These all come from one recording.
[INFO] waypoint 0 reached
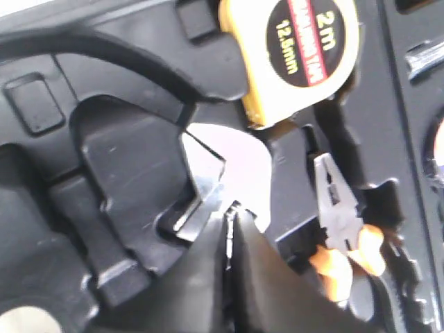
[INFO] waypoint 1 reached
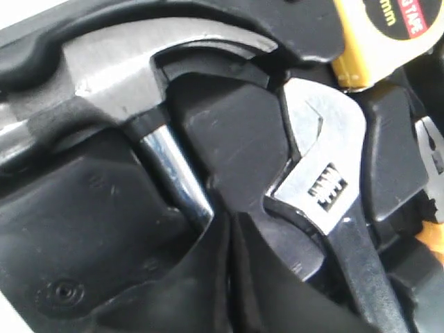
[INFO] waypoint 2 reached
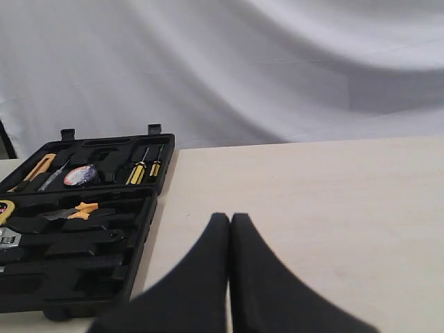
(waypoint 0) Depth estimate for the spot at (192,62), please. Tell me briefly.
Roughly 13.3 cm.
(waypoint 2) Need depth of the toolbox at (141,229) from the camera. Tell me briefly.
The depth is 44.4 cm.
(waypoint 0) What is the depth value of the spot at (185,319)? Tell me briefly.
Somewhere near 5.6 cm.
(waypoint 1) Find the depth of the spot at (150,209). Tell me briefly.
It's roughly 10.9 cm from the lens.
